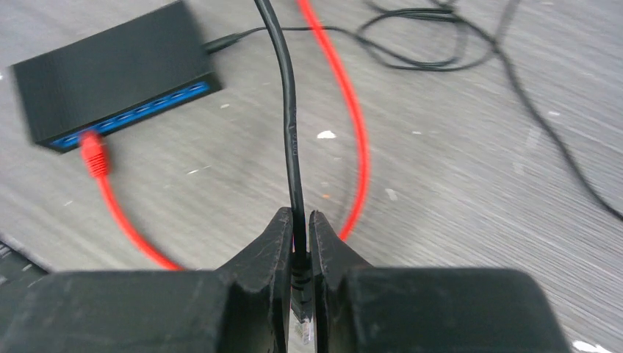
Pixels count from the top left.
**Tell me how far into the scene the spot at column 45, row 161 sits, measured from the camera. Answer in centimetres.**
approximately 24.8 centimetres

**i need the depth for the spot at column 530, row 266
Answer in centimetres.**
approximately 22.0 centimetres

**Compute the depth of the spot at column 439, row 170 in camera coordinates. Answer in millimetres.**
approximately 233 millimetres

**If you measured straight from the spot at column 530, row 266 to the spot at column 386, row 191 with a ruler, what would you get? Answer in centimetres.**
approximately 11.2 centimetres

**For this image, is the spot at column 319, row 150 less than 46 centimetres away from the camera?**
yes

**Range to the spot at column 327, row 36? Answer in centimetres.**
approximately 25.3 centimetres

